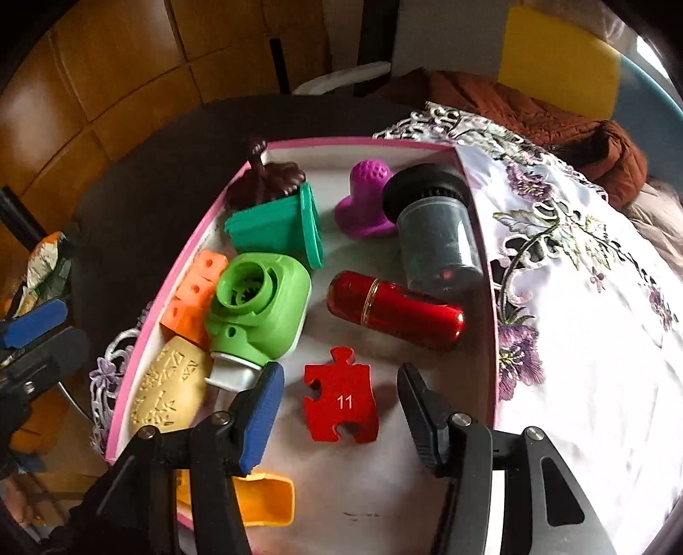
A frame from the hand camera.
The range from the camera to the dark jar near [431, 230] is 0.12 m.
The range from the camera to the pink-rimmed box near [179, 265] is 0.15 m.
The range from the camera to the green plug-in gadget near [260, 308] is 0.12 m.
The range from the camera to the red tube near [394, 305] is 0.12 m.
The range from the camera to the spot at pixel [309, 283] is 0.14 m.
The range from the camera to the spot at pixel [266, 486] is 0.10 m.
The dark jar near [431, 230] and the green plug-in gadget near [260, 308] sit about 0.09 m from each other.
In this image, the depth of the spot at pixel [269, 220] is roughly 0.15 m.
